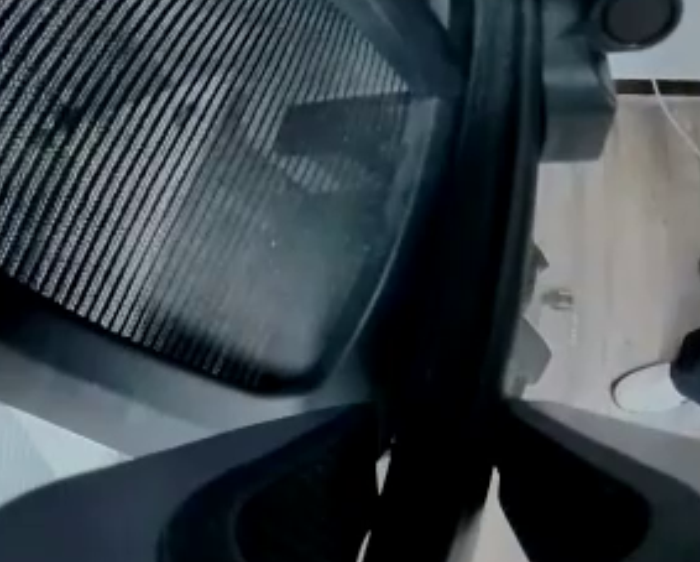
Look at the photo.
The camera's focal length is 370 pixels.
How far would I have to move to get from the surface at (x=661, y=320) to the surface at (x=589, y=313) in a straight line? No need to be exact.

210 mm

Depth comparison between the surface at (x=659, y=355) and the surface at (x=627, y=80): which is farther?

the surface at (x=627, y=80)

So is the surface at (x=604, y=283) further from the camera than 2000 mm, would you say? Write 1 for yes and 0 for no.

0

